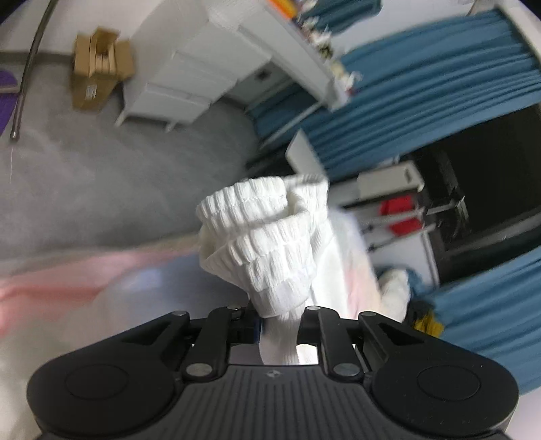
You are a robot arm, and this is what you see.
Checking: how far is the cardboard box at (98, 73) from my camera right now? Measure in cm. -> 66 cm
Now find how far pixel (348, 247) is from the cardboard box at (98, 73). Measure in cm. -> 107 cm
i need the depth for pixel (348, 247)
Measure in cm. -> 67 cm
